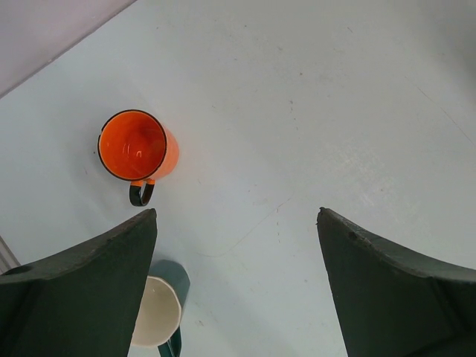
As seen from the camera, a string stretched from the gripper to the dark green mug seen at (167, 284) would run in which direction, left or right?
[A] left
[B] right
Answer:
A
Suppose two copies of the orange mug seen at (137, 150) slid sideways at the same speed in opposite directions. Which way, left or right, is the one that exits the photo first going?
[A] left
[B] right
Answer:
A
Which of the gripper's sides, left or right, faces away from the dark green mug seen at (167, 284) from the wrist camera's view?
[A] right
[B] left
Answer:
A
Would shoving the orange mug seen at (137, 150) rightward bring it closer to the middle of the picture?
[A] no
[B] yes
Answer:
B
If rows were numbered upward starting from the bottom edge, which of the dark green mug seen at (167, 284) or the orange mug seen at (137, 150) would be in a lower-numbered row?
[A] the orange mug
[B] the dark green mug
Answer:
B
